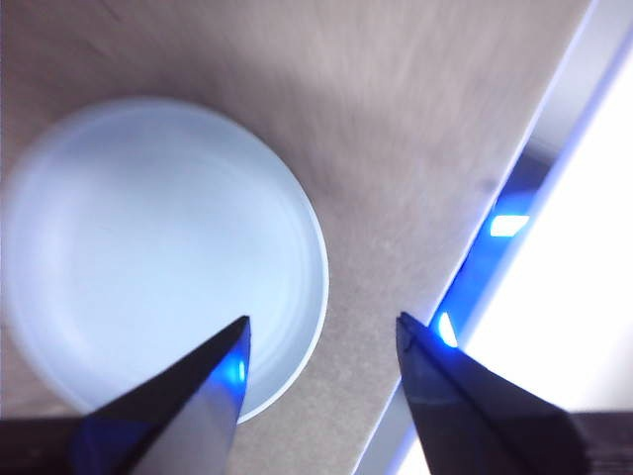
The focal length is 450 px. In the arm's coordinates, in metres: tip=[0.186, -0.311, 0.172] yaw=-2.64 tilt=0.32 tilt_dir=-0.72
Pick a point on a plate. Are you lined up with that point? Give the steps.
Plate: at (148, 246)
Where the gripper would land: (355, 269)
Offset right in the picture ≈ -0.132 m
Offset up in the picture ≈ 0.015 m
Picture right, in the arm's axes = (cos(yaw), sin(yaw)) = (cos(-2.64), sin(-2.64)) = (-0.877, -0.481)
Picture up, in the arm's axes = (-sin(yaw), cos(yaw)) = (0.481, -0.877)
Move = offset right * picture right + offset up * picture up = -0.132 * (-0.877, -0.481) + 0.015 * (0.481, -0.877) = (0.123, 0.050) m
Target = tip + move = (0.186, -0.311) + (0.123, 0.050) = (0.309, -0.261) m
Length of the move = sqrt(0.123^2 + 0.050^2) = 0.133 m
Lined up (within 0.02 m)? 0.133 >= 0.02, so no
